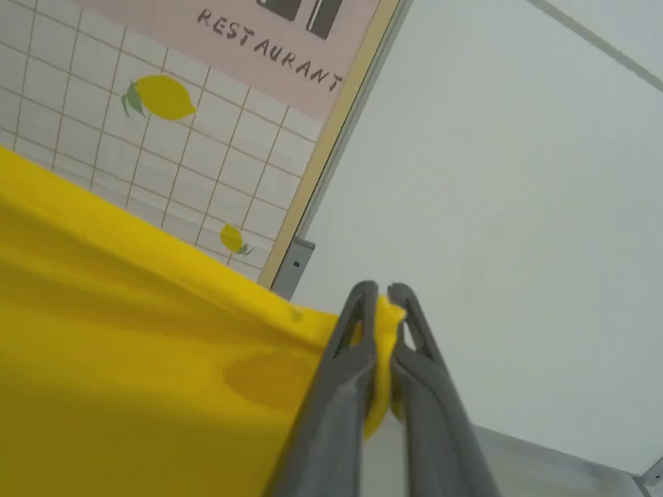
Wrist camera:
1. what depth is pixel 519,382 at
approximately 93.6 centimetres
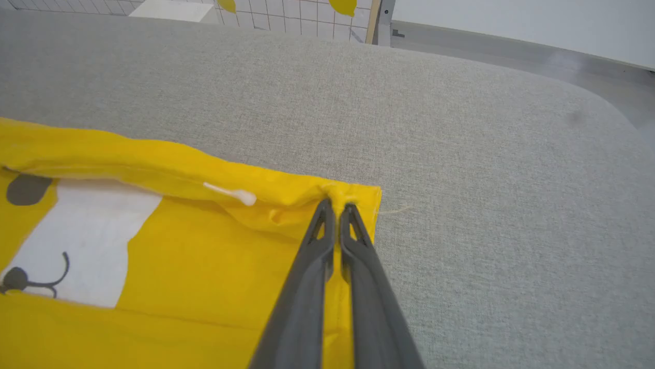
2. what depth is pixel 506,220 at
approximately 18.2 centimetres
